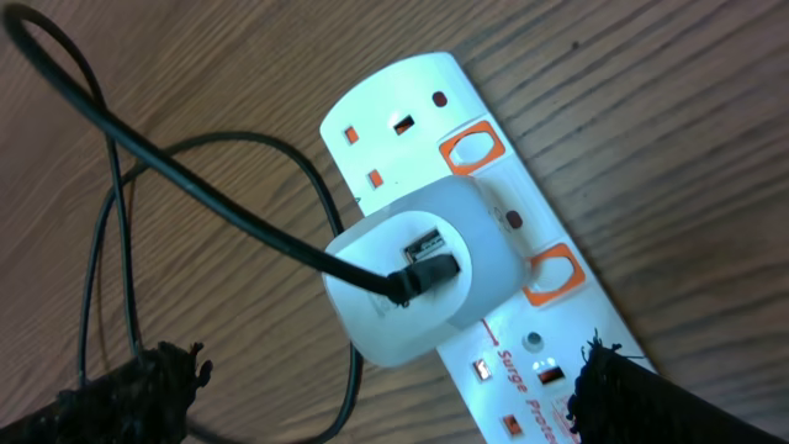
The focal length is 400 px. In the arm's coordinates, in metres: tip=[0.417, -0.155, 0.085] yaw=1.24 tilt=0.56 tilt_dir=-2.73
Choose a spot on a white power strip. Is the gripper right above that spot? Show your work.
White power strip: pixel (419, 91)
Where the gripper would land: (431, 328)
Offset right in the picture ≈ -0.017 m
Offset up in the picture ≈ 0.084 m
Picture right, in the arm's axes = (cos(yaw), sin(yaw)) = (cos(1.24), sin(1.24)) = (0.325, 0.946)
Picture up, in the arm's axes = (-sin(yaw), cos(yaw)) = (-0.946, 0.325)
Move = offset right · picture right + offset up · picture up = -0.017 · (0.325, 0.946) + 0.084 · (-0.946, 0.325) = (-0.085, 0.011) m
Goal = tip + move = (0.417, -0.155) + (-0.085, 0.011) = (0.332, -0.144) m
Length of the move = √((-0.085)² + 0.011²) = 0.086 m
Lined up (within 0.02 m)? 0.086 ≥ 0.02, so no
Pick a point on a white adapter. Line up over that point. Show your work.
White adapter: pixel (434, 323)
Where the gripper would land: (431, 328)
Offset right in the picture ≈ 0.000 m
Offset up in the picture ≈ 0.002 m
Picture right, in the arm's axes = (cos(yaw), sin(yaw)) = (cos(1.24), sin(1.24)) = (0.325, 0.946)
Picture up, in the arm's axes = (-sin(yaw), cos(yaw)) = (-0.946, 0.325)
Move = offset right · picture right + offset up · picture up = 0.000 · (0.325, 0.946) + 0.002 · (-0.946, 0.325) = (-0.002, 0.001) m
Goal = tip + move = (0.417, -0.155) + (-0.002, 0.001) = (0.415, -0.154) m
Length of the move = √((-0.002)² + 0.001²) = 0.002 m
Lined up already (within 0.02 m)? 0.002 < 0.02, so yes
